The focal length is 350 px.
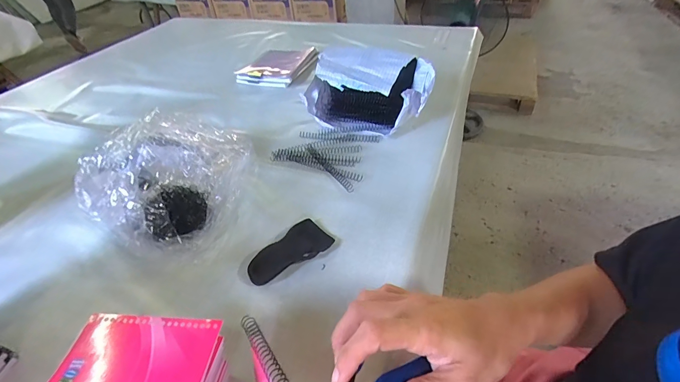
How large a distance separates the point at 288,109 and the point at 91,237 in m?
0.450

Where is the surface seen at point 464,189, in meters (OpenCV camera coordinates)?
(0.592, -0.006, 1.640)

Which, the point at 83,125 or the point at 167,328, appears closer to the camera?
the point at 167,328

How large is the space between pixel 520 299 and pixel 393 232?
0.229m

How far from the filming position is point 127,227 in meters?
0.484

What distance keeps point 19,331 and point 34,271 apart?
9.7 centimetres

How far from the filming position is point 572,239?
1.430 m

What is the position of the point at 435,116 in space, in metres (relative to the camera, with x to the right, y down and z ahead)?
(0.188, -0.148, 0.685)

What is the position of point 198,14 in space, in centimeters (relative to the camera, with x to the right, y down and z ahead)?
(-82.3, -102.8, 201.5)

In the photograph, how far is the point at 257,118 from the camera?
0.775m

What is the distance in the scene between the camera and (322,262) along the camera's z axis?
470 millimetres

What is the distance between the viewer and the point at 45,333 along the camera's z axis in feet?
1.392

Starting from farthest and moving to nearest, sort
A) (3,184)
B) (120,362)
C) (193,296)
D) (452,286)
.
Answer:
(452,286) → (3,184) → (193,296) → (120,362)

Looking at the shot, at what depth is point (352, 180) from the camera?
576mm

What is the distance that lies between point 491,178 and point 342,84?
51.32 inches

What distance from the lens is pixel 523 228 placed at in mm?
1485

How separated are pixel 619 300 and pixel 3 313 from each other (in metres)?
0.678

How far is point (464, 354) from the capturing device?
0.724ft

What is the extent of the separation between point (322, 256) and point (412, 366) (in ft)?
0.833

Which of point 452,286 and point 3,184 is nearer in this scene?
point 3,184

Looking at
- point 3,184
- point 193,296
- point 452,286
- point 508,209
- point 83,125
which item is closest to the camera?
point 193,296

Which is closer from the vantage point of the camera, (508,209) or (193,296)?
(193,296)

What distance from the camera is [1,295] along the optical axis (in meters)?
0.461
